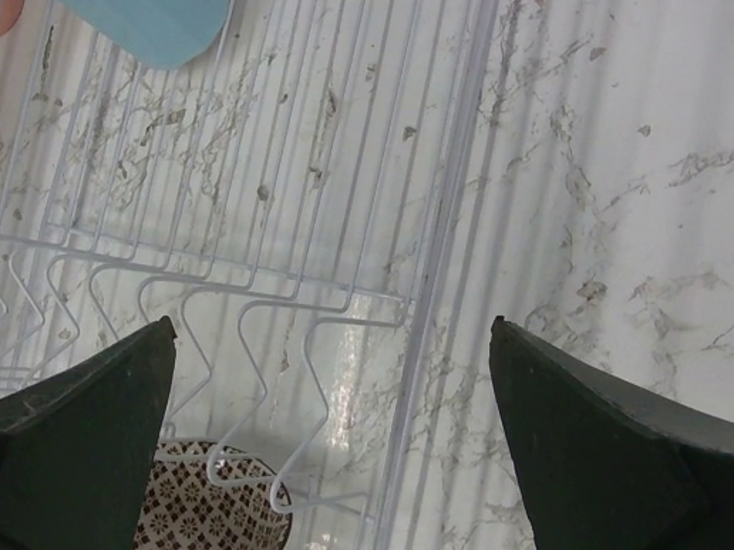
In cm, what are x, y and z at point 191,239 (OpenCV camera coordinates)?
(-11.3, -2.3, 35.0)

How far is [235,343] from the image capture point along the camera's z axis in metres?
0.334

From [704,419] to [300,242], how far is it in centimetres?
26.0

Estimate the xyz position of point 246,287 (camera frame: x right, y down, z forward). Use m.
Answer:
(-0.073, 0.008, 0.334)

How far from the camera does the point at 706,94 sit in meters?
0.267

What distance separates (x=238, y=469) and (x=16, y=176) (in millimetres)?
288

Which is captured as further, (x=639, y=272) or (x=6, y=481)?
(x=639, y=272)

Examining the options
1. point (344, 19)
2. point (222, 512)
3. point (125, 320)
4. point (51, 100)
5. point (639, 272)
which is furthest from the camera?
point (51, 100)

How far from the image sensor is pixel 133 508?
11.8 centimetres

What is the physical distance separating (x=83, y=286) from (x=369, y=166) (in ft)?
0.716

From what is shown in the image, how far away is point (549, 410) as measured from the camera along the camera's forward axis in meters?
0.110

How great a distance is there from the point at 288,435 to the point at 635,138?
241 mm

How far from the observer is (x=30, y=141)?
403mm

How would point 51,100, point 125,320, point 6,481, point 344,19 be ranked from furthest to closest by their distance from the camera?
point 51,100 → point 125,320 → point 344,19 → point 6,481

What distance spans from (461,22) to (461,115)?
0.179ft

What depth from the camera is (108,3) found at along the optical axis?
0.909ft

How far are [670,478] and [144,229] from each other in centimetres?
35.0

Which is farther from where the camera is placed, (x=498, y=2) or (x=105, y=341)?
(x=105, y=341)

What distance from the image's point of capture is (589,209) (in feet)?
0.916

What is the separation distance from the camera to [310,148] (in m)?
0.329

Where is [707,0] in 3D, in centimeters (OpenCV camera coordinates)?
(16.4, -13.3, 27.0)

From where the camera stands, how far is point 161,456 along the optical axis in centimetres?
28.2

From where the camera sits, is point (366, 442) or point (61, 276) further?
point (61, 276)
